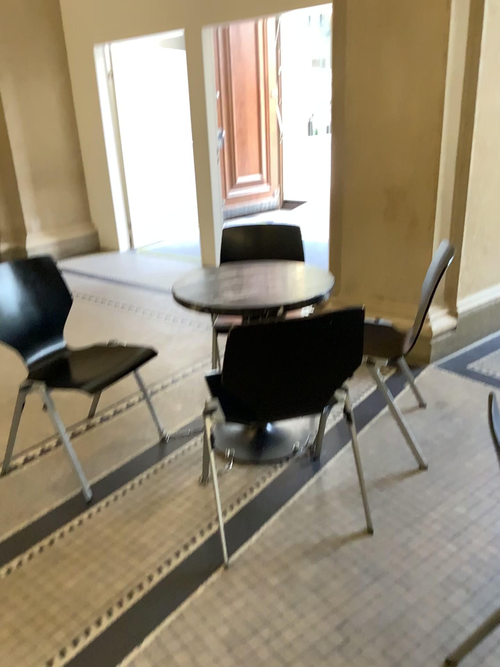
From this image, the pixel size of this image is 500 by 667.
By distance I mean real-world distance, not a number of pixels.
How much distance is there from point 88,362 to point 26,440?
1.71 ft

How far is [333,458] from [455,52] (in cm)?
200

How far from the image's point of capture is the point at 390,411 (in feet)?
7.72

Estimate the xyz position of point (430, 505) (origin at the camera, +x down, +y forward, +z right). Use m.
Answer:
(0.63, 2.00, 0.64)

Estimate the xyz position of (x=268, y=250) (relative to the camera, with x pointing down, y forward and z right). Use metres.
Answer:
(-0.40, 2.69, 0.08)

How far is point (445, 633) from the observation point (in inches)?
59.7

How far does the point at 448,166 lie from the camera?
2.87 m

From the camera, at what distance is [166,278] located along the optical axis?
16.2 feet

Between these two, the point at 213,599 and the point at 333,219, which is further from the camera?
the point at 333,219

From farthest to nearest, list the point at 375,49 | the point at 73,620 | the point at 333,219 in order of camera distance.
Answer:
the point at 333,219, the point at 375,49, the point at 73,620

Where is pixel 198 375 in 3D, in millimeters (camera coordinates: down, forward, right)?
(247, 3129, -300)

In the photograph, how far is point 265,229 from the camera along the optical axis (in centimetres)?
275

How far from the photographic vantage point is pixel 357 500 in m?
2.05

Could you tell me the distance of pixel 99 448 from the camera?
7.96 feet

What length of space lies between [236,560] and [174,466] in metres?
0.60

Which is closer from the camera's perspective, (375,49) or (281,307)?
(281,307)

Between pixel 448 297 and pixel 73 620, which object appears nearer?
pixel 73 620

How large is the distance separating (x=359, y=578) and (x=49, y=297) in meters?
1.62

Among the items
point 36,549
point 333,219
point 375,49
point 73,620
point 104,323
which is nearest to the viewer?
point 73,620

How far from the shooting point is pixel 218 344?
2775mm

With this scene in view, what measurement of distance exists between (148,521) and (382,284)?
190 cm

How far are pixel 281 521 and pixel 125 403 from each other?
117 cm

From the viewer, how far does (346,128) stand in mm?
3037
